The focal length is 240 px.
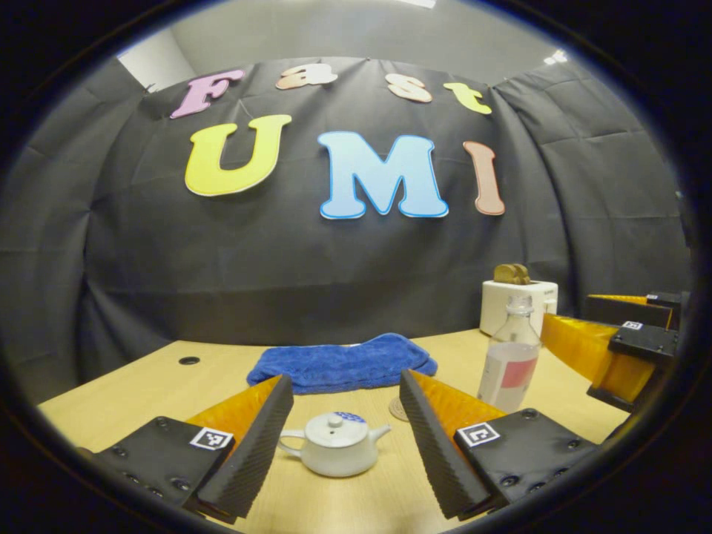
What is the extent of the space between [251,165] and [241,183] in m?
0.071

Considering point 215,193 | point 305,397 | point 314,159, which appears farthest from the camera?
point 314,159

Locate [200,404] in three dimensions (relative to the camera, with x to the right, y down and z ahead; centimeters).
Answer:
(-26.0, 26.5, 27.3)

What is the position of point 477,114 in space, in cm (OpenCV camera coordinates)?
(52.3, -72.9, 70.4)

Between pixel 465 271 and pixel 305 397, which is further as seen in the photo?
pixel 465 271

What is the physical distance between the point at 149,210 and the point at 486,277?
1.094m

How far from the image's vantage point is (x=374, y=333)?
63.1 centimetres

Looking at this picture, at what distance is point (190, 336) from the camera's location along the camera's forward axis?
576 mm

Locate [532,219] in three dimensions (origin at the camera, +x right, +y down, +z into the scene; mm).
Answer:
(652, -200, 680)

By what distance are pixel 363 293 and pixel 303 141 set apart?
560 millimetres

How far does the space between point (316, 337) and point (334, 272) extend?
0.676 feet

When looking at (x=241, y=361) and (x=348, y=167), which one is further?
(x=348, y=167)

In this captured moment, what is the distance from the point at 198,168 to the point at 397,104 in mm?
740

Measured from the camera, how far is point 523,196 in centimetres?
68.0

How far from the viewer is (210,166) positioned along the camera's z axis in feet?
1.857

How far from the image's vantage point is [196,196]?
0.565 metres

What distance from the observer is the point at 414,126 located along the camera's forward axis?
0.677 metres

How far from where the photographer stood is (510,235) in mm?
673

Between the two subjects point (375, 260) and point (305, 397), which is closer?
point (305, 397)

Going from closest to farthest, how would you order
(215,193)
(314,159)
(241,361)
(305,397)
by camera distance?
(305,397) → (241,361) → (215,193) → (314,159)

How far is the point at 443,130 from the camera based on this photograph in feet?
2.244

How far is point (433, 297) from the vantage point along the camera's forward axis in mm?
648

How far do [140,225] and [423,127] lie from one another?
102.3cm
